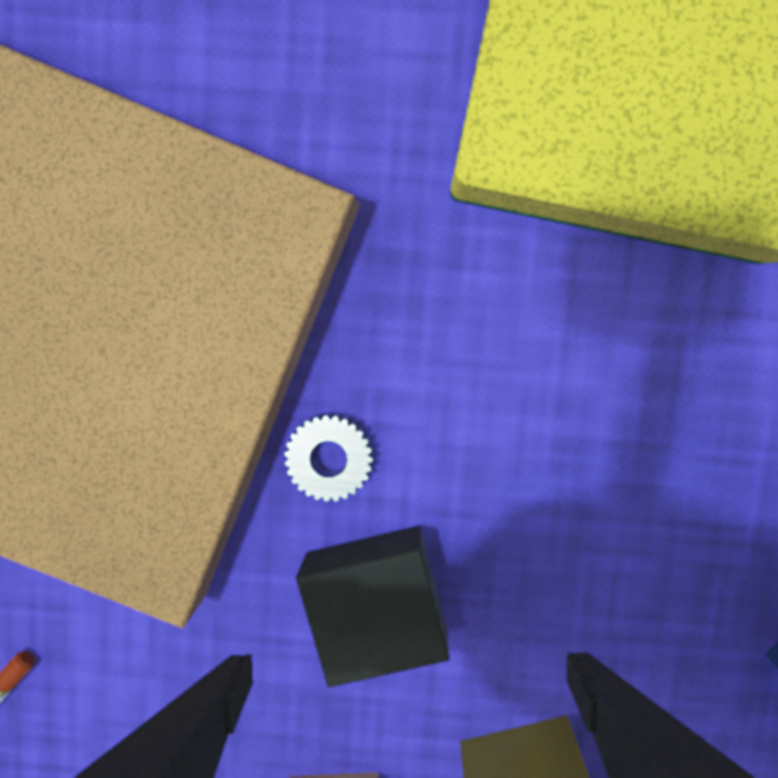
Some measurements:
The lateral and vertical move bringing the gripper in line with the sponge located at <679, 119> is three inches right and five inches up.
For the fingers to point right at the gear, the wrist-cam view says move up.
Depth aside, aligning with the box located at <81, 315> needs a move of four inches left and three inches up.
The separation between the fingertips and pixel <205, 465> measures three inches.
To grasp the gear, the jaws have to slide left.
To face pixel <749, 273> head-on, the hand should translate four inches right and four inches up.
The fingertips would draw even with the gear after a forward move of two inches.
The lateral and vertical move bringing the gripper in line with pixel <705, 431> is four inches right and two inches up.
